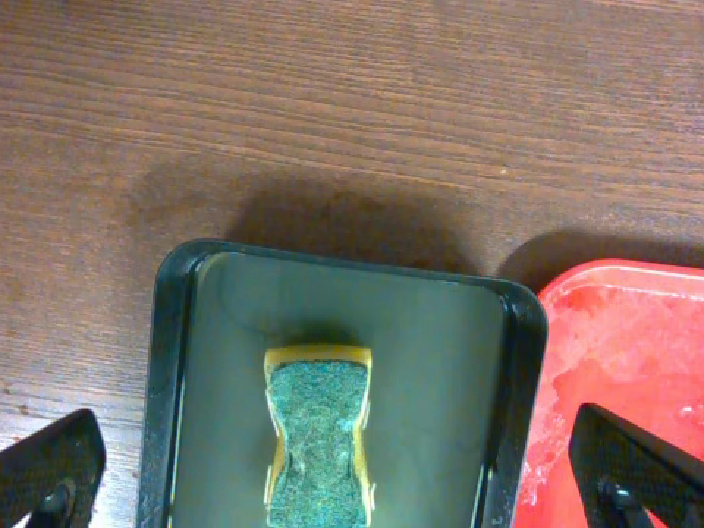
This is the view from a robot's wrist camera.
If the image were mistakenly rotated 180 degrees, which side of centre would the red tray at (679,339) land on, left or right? Left
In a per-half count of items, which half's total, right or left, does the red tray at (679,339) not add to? Left
